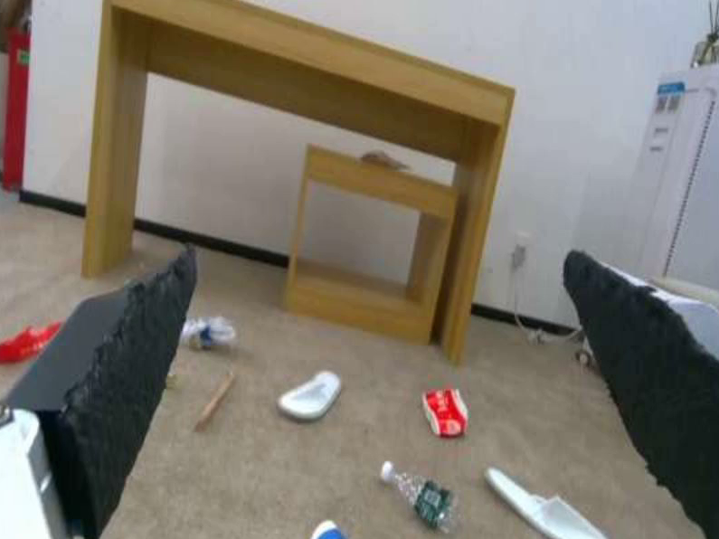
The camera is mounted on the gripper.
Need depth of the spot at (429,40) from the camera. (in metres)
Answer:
2.07 meters
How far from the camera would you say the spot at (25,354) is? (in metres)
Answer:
0.96 meters
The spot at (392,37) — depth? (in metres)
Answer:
2.05 meters
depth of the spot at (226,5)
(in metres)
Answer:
1.37 meters
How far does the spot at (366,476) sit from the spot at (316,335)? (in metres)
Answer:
0.62 meters
